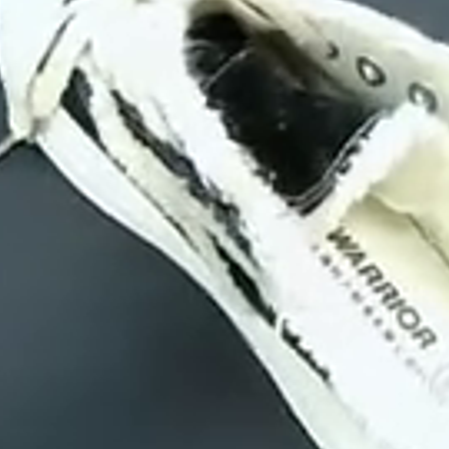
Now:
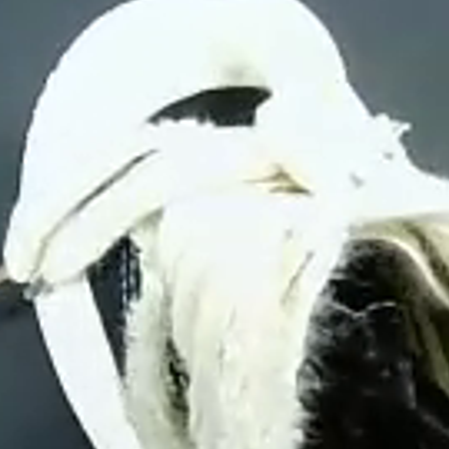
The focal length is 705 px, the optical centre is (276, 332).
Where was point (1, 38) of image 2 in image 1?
out of view
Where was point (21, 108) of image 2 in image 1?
out of view
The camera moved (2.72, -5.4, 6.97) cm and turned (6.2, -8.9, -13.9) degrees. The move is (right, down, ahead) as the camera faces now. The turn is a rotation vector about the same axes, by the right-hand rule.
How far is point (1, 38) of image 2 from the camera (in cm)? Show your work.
Same point in image 1: out of view, so can't triangulate
Depth by eye ≈ 22.2 cm
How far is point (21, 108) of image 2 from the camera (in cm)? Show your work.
Same point in image 1: out of view, so can't triangulate
Depth by eye ≈ 21.5 cm
